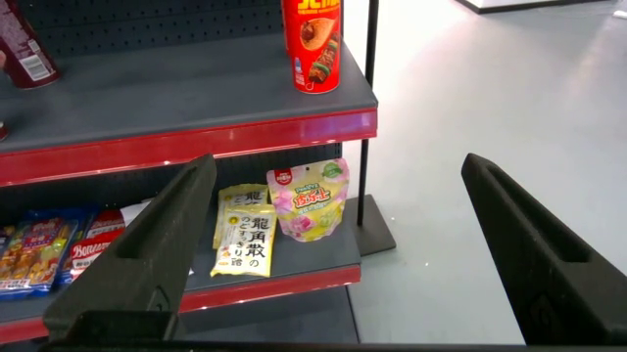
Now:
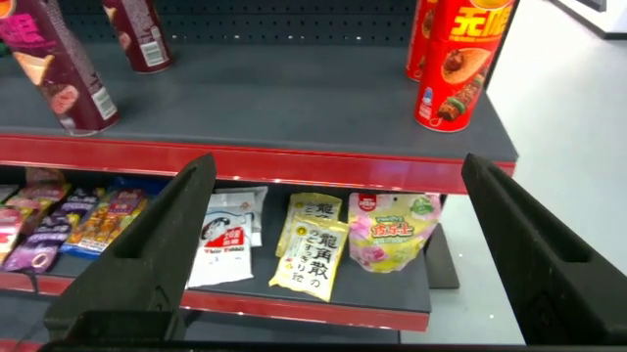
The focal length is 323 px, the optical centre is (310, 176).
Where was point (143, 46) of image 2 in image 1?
[22, 61]
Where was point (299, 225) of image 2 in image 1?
[230, 215]
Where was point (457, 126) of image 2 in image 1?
[328, 87]
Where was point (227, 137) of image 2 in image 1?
[125, 129]
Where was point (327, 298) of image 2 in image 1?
[268, 274]
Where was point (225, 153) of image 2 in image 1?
[126, 143]
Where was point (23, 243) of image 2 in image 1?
out of view
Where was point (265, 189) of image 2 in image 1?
hidden
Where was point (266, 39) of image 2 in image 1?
[157, 41]
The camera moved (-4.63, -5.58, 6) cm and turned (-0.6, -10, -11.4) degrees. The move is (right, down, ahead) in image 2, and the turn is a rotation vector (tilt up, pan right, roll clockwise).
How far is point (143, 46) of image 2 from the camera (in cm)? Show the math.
In image 1: (22, 61)
Lens distortion: small
With the camera's turn undone = (22, 61) rotated by (0.6, 10, 11.4) degrees = (133, 28)
Shift in y = 28 - 46 = -18 px
Pixels from centre = 28 - 176 = -148 px
Depth = (focal length * move down - pixels from centre * move ahead) / shift = (323 * (-5.58) - (-148) * 6) / (-18) = (-1802.34 - (-888)) / (-18) = -914.34 / (-18) = 50.8 cm
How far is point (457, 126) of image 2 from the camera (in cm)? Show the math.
In image 1: (328, 87)
Lens distortion: small
With the camera's turn undone = (328, 87) rotated by (0.6, 10, 11.4) degrees = (404, 92)
Shift in x = 404 - 457 = -53 px
Pixels from centre = 404 - 310 = 94 px
Depth = (focal length * move right - pixels from centre * move ahead) / shift = (323 * (-4.63) - 94 * 6) / (-53) = (-1495.49 - 564) / (-53) = -2059.49 / (-53) = 38.9 cm
